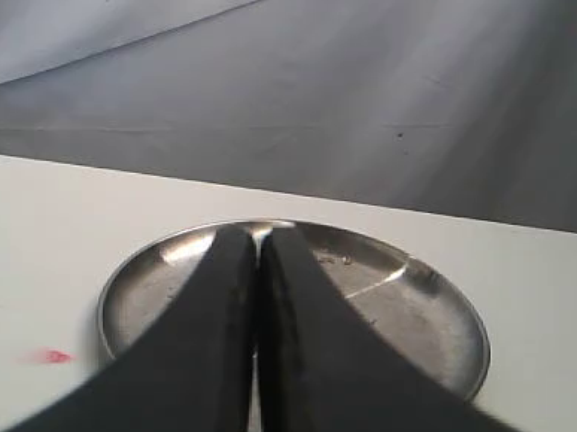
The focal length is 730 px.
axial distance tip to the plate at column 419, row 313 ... 34.6 centimetres
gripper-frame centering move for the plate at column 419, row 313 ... right by 12.7 centimetres / down by 24.8 centimetres
